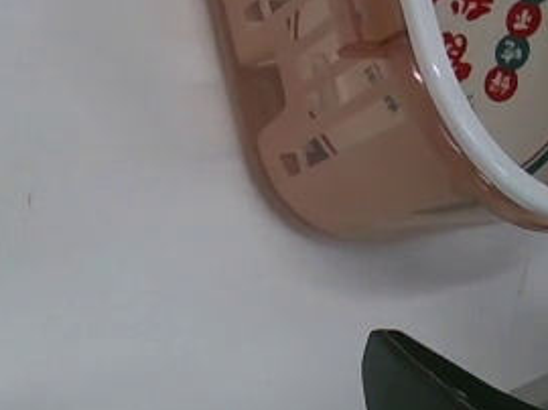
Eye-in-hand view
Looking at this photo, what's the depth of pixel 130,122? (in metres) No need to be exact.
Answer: 0.44 metres
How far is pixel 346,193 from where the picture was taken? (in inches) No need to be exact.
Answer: 17 inches
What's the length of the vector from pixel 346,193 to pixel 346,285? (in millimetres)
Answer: 96 millimetres
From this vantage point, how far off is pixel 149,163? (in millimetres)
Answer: 439 millimetres
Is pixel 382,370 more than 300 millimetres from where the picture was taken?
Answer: no
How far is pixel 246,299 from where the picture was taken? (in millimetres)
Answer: 458 millimetres
